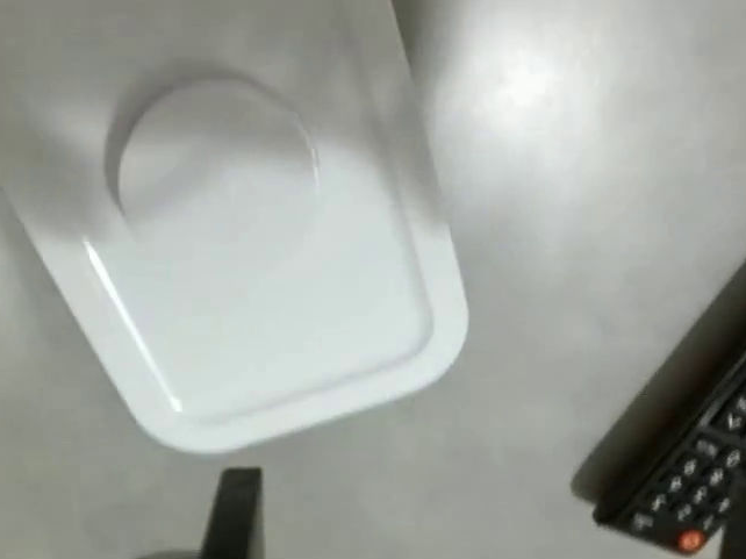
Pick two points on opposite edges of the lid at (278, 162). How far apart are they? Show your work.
True size ~ 11.9 cm
Edge pixels: (26, 226), (421, 126)
Apparent size = sqrt((421 - 26)**2 + (226 - 126)**2) = 407 px
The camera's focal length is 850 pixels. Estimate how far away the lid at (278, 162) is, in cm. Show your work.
Distance from the camera = focal length * true size / apparent size = 850 * 11.9 / 407 = 24.9 cm
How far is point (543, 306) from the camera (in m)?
0.297
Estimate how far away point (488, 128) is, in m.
0.260
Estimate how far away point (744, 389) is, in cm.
29.8
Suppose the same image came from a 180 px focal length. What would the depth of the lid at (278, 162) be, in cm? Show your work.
Distance from the camera = focal length * true size / apparent size = 180 * 11.9 / 407 = 5.3 cm
